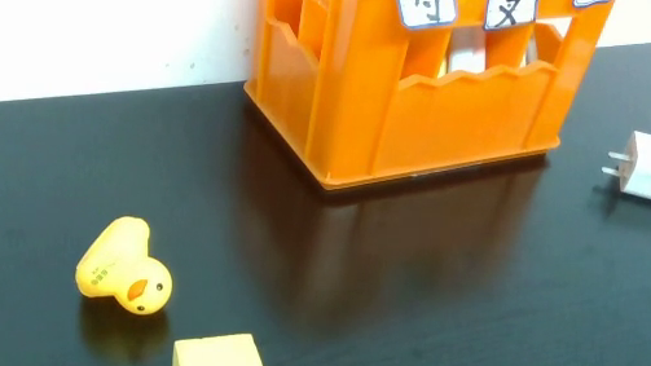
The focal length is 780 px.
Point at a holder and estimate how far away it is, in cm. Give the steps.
Pixel: (430, 109)
Edge pixels: (245, 84), (579, 84)
Apparent span = 579 − 245 = 334 px
Physical span ≈ 23.2 cm
Distance = focal length × physical span ÷ apparent span = 780 × 23.2 ÷ 334 = 54.2 cm
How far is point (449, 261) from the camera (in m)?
0.473
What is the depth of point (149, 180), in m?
0.496
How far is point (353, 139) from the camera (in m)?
0.485
